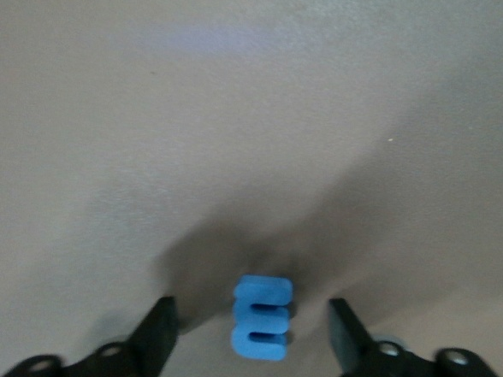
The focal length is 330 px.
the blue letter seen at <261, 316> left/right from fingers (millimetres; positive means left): -5
